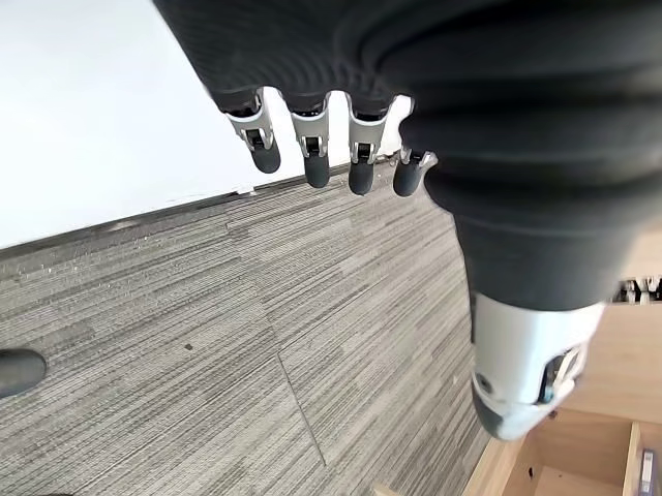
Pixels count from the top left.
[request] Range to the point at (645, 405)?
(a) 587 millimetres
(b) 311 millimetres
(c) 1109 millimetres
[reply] (c) 1109 millimetres
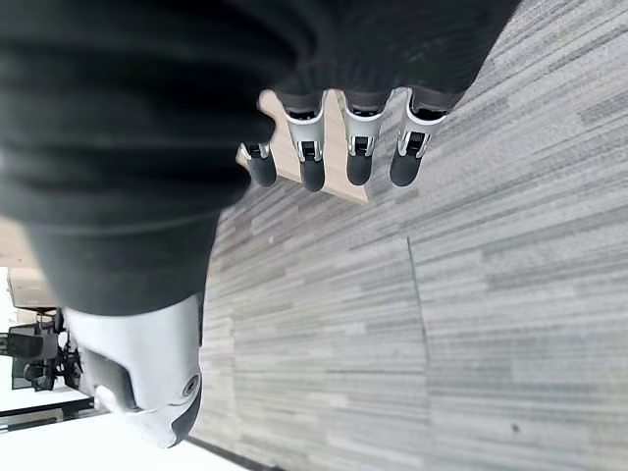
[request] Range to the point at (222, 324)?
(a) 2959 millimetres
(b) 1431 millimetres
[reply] (b) 1431 millimetres
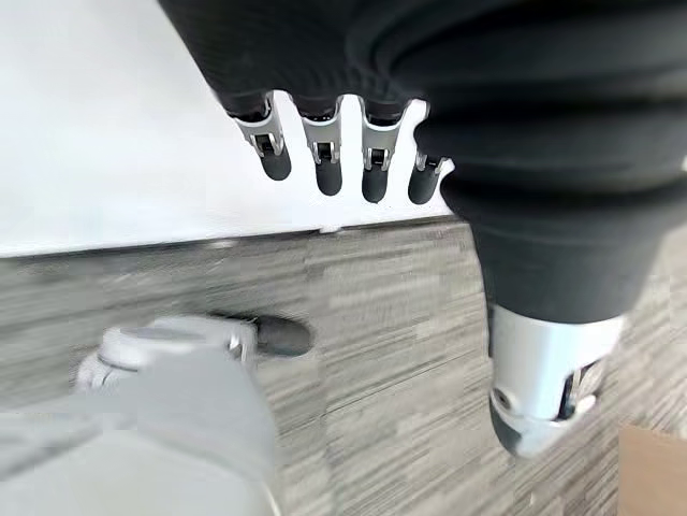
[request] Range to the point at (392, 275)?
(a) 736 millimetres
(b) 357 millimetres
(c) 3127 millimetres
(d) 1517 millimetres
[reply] (a) 736 millimetres
